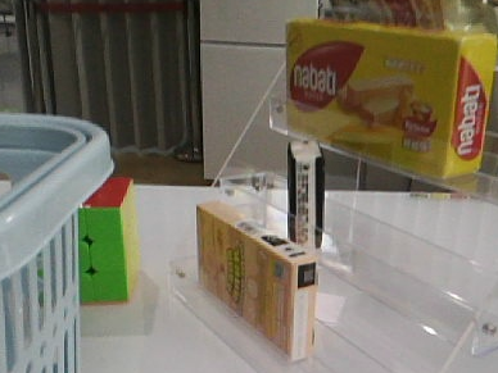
Q1. Suppose a half-photo thumbnail must exclude the yellow wafer box at pixel (x=397, y=96). Which half, right or left, should it show?
1: left
2: right
A1. 1

Q2. Should a rope on the yellow wafer box at pixel (x=397, y=96) be pulled rightwards to centre it in the frame?
1: yes
2: no
A2. 2

